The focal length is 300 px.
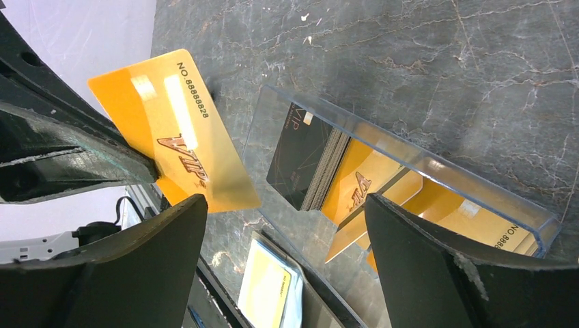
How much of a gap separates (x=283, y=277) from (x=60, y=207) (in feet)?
2.33

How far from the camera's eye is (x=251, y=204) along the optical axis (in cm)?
15.9

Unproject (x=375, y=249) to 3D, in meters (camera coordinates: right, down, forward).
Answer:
(0.039, 0.037, 0.131)

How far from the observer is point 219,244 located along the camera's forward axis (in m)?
0.42

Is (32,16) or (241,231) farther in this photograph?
(32,16)

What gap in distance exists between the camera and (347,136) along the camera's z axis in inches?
9.23

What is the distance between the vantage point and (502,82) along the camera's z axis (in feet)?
0.55

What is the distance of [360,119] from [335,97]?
3.5 cm

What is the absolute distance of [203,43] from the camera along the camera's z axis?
1.505ft

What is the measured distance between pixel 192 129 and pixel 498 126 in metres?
0.17

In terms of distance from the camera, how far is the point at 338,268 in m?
0.26

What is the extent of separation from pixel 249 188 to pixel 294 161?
0.346 ft

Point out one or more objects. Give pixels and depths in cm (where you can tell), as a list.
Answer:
- black credit card (298, 156): 25.1 cm
- clear tray (416, 161)
- card holder (270, 287): 30.9 cm
- orange-gold credit card (179, 130): 13.7 cm

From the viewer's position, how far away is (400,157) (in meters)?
0.20

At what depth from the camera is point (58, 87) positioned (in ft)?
0.48

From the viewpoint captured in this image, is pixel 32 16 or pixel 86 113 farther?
pixel 32 16

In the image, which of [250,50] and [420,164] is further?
[250,50]

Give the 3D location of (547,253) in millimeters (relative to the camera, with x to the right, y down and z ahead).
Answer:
(135, 46, 152)
